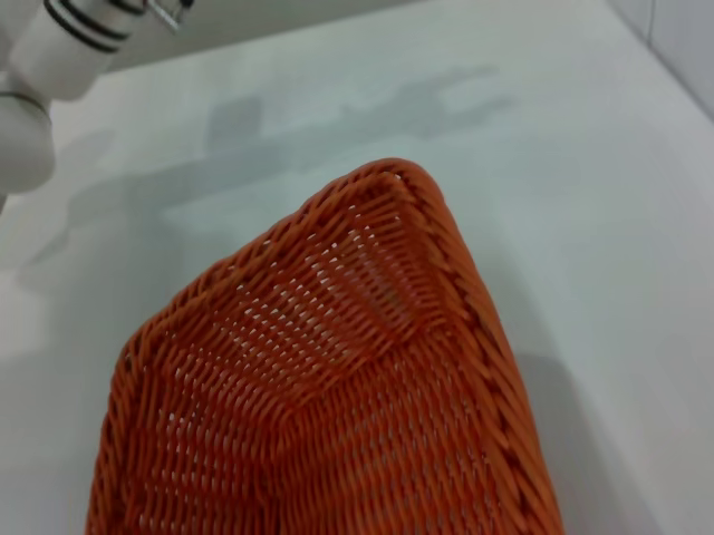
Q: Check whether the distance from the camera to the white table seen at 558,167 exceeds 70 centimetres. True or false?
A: False
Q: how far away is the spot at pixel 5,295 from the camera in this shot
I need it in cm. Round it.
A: Roughly 57 centimetres
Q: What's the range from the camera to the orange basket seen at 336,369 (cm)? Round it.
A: Roughly 45 centimetres
